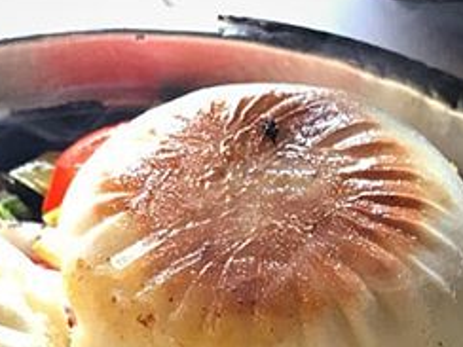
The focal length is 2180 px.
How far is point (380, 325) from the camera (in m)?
0.340
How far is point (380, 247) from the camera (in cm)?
34.3
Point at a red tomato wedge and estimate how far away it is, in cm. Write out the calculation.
Location: (73, 165)
Opposite edges: (40, 207), (111, 124)
Apparent size = √((111 - 40)² + (207 - 124)²) = 109 px
True size ≈ 2.0 cm
Distance from the camera = focal length × true size / apparent size = 2180 × 2.0 / 109 = 40.0 cm
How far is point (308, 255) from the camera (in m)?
0.341
